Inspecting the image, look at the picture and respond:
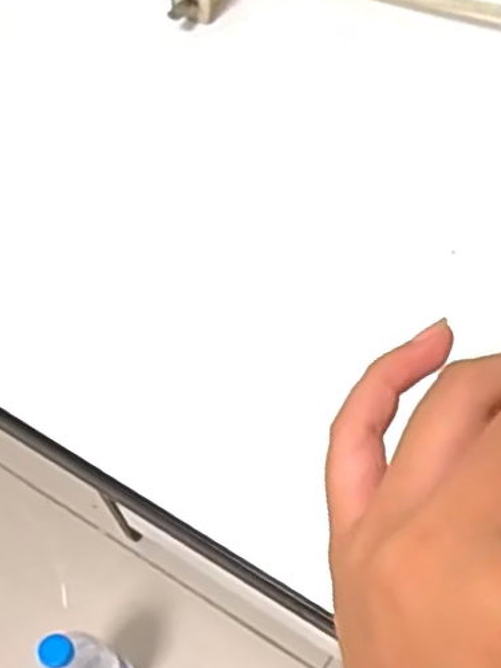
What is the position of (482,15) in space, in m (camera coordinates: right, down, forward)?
(0.102, -0.139, 0.376)

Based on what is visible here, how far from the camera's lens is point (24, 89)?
0.386 metres

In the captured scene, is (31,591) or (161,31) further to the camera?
(31,591)

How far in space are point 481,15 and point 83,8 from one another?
0.588 feet

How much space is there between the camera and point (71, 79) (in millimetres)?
387

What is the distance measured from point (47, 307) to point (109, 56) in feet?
0.413

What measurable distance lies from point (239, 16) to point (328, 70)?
0.050 metres

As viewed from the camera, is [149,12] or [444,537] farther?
[149,12]

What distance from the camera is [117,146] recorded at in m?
0.377

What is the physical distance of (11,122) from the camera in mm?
378

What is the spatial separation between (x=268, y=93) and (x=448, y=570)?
0.934 feet

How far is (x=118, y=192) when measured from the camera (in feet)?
1.211

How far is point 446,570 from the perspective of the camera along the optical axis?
147 millimetres

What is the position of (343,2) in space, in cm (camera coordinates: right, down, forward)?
(4.3, -15.0, 39.6)

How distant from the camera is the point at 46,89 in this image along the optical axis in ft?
1.268

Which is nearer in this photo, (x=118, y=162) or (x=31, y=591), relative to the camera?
(x=118, y=162)

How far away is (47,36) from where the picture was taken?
0.399 m

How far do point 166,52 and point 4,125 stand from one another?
3.06 inches

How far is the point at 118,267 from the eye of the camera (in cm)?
35.3

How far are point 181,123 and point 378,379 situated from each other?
218 mm

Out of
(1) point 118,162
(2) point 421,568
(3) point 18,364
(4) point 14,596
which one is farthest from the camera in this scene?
(4) point 14,596

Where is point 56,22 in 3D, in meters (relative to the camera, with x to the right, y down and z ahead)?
(-0.086, -0.140, 0.404)

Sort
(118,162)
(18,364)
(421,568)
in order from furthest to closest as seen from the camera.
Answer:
(118,162) → (18,364) → (421,568)
